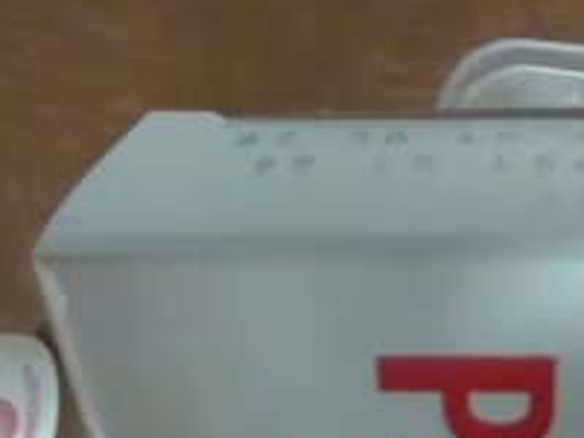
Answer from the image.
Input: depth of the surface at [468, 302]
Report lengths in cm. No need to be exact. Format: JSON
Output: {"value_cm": 6}
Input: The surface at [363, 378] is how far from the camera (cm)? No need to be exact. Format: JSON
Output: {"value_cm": 6}
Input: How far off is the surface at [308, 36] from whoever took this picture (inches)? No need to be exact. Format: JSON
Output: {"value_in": 15}
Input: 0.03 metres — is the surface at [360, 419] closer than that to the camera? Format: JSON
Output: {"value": false}
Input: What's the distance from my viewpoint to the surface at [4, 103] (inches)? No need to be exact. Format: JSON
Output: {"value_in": 17}
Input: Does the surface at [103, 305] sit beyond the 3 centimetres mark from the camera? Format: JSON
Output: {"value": true}
